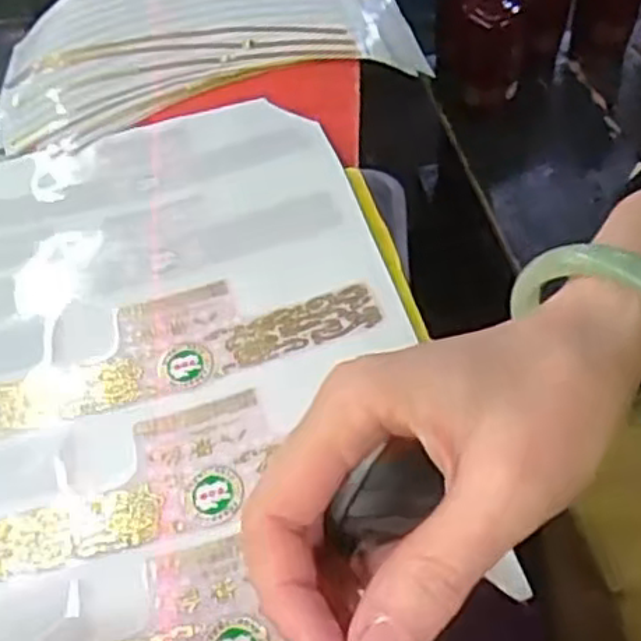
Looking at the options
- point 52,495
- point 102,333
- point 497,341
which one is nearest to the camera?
point 497,341

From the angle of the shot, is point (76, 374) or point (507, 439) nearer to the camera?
point (507, 439)

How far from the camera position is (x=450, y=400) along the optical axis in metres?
0.228

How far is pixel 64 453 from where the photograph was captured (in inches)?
14.65

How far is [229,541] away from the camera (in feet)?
1.121

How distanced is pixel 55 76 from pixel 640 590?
46.4 cm

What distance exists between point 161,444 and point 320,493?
0.514 ft

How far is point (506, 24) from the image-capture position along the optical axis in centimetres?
101.4

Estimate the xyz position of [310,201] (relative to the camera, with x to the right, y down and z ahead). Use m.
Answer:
(-0.005, -0.065, 0.443)

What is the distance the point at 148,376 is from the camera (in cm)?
39.1

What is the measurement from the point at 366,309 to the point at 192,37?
0.880 ft

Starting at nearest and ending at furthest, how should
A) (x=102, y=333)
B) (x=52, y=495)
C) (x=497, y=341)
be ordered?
(x=497, y=341), (x=52, y=495), (x=102, y=333)

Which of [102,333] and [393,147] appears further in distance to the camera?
[393,147]

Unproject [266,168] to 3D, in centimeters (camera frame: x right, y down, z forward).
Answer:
(-3.1, -8.8, 47.2)

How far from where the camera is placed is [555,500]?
0.222 metres

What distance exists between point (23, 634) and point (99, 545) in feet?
0.138

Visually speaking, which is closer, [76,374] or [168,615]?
[168,615]

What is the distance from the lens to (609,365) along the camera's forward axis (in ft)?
0.776

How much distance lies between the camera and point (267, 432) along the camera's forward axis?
14.54 inches

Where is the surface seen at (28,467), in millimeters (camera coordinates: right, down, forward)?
(-129, 64, 371)

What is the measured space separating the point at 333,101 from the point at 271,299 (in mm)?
163

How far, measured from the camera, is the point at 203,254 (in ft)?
1.417

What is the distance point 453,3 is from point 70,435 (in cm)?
81.2
